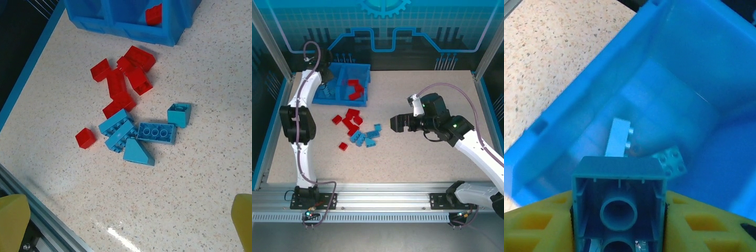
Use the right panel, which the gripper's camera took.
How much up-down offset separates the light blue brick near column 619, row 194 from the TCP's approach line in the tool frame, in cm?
2.0 up
